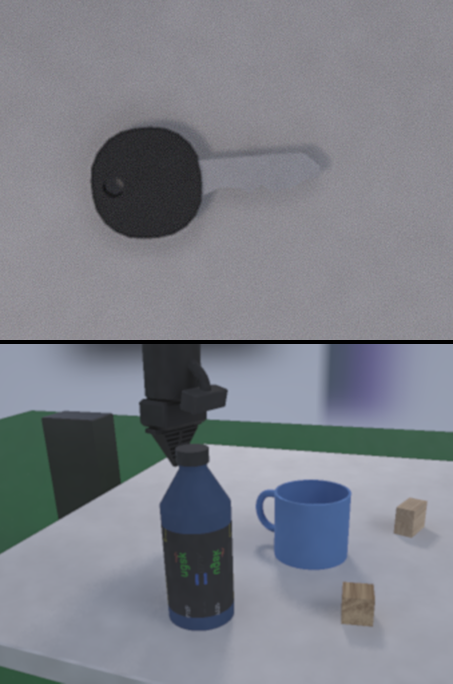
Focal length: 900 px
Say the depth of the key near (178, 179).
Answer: The key near (178, 179) sits 7 inches from the camera.
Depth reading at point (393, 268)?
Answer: The distance from the camera to point (393, 268) is 7 inches.
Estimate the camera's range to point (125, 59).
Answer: Point (125, 59) has a depth from the camera of 7 inches.
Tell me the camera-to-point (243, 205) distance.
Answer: Seen from the camera, point (243, 205) lies at a depth of 7 inches.
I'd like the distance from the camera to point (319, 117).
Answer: The distance between the lens and point (319, 117) is 7 inches.
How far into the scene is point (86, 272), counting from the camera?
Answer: In camera coordinates, point (86, 272) has a depth of 7 inches.
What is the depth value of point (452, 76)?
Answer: The distance from the camera to point (452, 76) is 7 inches.
